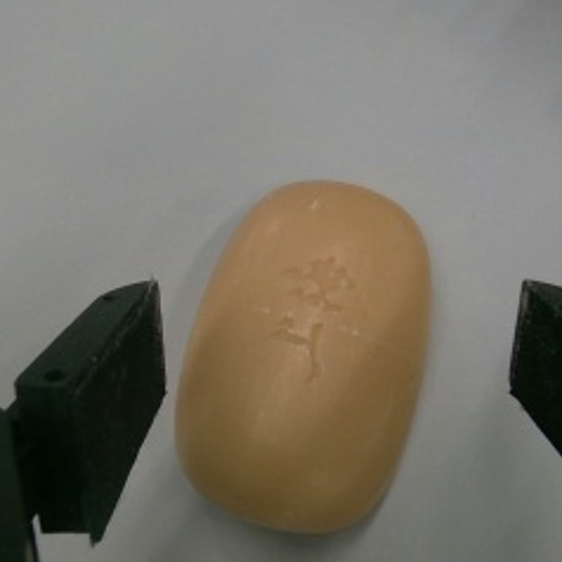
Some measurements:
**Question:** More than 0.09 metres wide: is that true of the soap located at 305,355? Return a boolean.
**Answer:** false

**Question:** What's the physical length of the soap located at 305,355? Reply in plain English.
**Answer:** Measured end to end, the soap located at 305,355 is approximately 0.090 metres.

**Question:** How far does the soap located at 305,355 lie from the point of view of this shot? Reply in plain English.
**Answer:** From the lens, the soap located at 305,355 is about 0.120 metres away.

